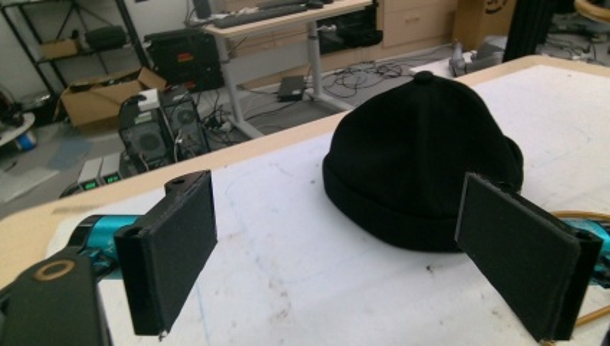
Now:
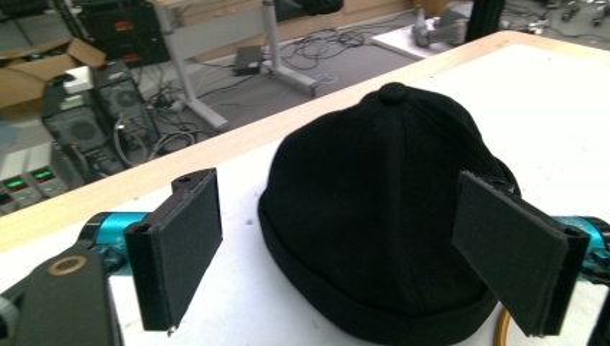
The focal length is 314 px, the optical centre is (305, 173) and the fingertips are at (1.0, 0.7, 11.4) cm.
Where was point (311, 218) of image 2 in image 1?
[364, 163]
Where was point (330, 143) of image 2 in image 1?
[378, 113]
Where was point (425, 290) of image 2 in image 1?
[444, 203]
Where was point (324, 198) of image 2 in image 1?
[374, 150]
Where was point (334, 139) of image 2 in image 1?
[381, 110]
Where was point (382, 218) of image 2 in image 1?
[414, 157]
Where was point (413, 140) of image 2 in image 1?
[437, 106]
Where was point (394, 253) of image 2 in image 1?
[423, 178]
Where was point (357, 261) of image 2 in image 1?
[397, 185]
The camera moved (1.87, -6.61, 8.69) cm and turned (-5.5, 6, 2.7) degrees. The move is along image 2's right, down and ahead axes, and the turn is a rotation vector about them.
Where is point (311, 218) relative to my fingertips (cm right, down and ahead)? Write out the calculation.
Match in image 1: (364, 163)
Lens distortion: small
With the camera's turn undone = (364, 163) rotated by (5.5, -6, -2.7) degrees = (330, 131)
Parallax in y = 131 - 218 = -87 px
Pixels from centre = 131 - 173 = -42 px
Depth = (focal length * move down - pixels from centre * move ahead) / parallax = (314 * (-6.61) - (-42) * 8.69) / (-87) = (-2075.54 - (-364.98)) / (-87) = -1710.56 / (-87) = 19.7 cm
Right of the camera = (x - centre x) * depth / focal length = (311 - 305) * 19.7 / 314 = 0.4 cm
Down from the camera = (y - centre y) * depth / focal length = (218 - 173) * 19.7 / 314 = 2.8 cm
Offset = (right, down, depth) - fingertips = (0.4, 2.8, 19.7) - (1.0, 0.7, 11.4) = (-0.6, 2.1, 8.3) cm
Between the fingers? no
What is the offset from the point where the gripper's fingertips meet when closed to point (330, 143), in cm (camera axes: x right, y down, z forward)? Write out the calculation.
Match in image 1: (378, 113)
Lens distortion: small
With the camera's turn undone = (378, 113) rotated by (5.5, -6, -2.7) degrees = (342, 80)
Parallax in y = 80 - 143 = -63 px
Pixels from centre = 80 - 173 = -93 px
Depth = (focal length * move down - pixels from centre * move ahead) / parallax = (314 * (-6.61) - (-93) * 8.69) / (-63) = (-2075.54 - (-808.17)) / (-63) = -1267.37 / (-63) = 20.1 cm
Right of the camera = (x - centre x) * depth / focal length = (330 - 305) * 20.1 / 314 = 1.6 cm
Down from the camera = (y - centre y) * depth / focal length = (143 - 173) * 20.1 / 314 = -1.9 cm
Offset = (right, down, depth) - fingertips = (1.6, -1.9, 20.1) - (1.0, 0.7, 11.4) = (0.6, -2.6, 8.7) cm
Between the fingers? no
